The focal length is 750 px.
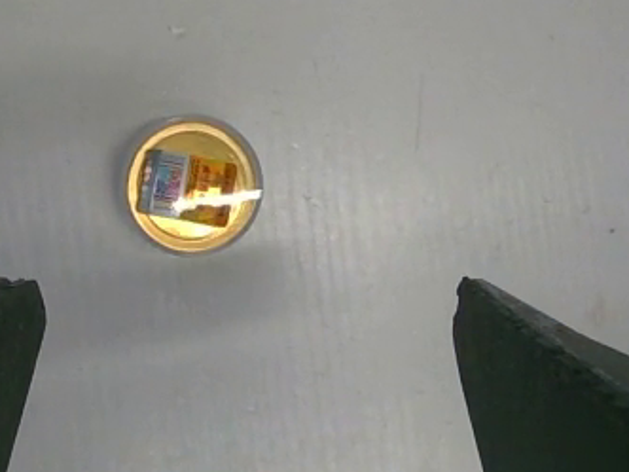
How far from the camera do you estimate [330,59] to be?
0.743 ft

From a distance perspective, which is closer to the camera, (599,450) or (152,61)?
(599,450)

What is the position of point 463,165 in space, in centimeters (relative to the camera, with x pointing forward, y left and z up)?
(24.0, -4.7, 2.2)

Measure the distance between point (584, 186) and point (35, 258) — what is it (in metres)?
0.176

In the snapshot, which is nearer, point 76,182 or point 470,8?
point 76,182

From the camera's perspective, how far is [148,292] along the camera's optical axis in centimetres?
21.3

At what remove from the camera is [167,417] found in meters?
0.216

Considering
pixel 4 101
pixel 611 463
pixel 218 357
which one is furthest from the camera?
pixel 218 357

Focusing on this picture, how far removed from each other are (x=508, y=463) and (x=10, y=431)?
8.6 cm

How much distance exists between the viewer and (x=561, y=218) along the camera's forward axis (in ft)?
0.824

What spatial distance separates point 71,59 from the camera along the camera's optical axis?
0.204m

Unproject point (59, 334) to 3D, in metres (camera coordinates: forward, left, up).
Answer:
(0.206, 0.072, -0.028)

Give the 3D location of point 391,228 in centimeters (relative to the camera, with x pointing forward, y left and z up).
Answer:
(23.4, -2.3, 0.3)

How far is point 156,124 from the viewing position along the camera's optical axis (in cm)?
21.2

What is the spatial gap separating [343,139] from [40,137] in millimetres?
90

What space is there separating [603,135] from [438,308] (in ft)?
0.266

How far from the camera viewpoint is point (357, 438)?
0.765ft

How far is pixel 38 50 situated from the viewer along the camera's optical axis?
20.2cm

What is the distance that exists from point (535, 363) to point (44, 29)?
0.527 feet

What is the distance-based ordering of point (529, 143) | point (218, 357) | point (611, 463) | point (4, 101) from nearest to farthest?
1. point (611, 463)
2. point (4, 101)
3. point (218, 357)
4. point (529, 143)

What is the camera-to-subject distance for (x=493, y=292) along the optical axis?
0.133 meters

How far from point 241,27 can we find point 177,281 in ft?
0.255

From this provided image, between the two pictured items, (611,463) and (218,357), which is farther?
(218,357)
